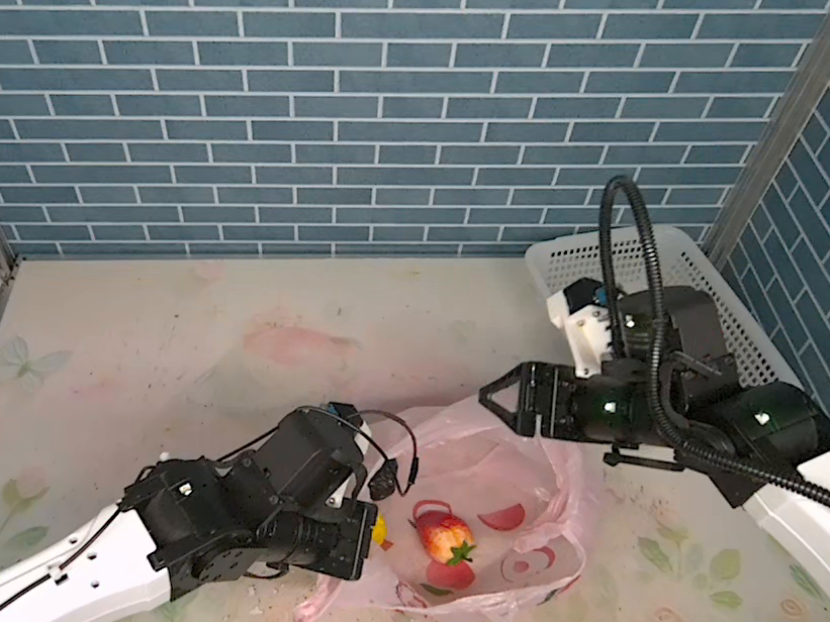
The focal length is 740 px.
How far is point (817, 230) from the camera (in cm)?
101.5
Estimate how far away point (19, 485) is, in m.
0.977
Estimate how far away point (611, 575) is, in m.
0.900
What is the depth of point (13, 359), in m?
1.109
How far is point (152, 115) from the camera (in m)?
1.069
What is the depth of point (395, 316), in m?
1.179
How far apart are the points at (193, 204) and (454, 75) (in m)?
0.452
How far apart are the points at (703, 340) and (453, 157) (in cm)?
64.5
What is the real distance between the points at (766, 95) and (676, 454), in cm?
75.0
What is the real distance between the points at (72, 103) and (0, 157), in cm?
16.3
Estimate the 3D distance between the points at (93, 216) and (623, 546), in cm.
92.5
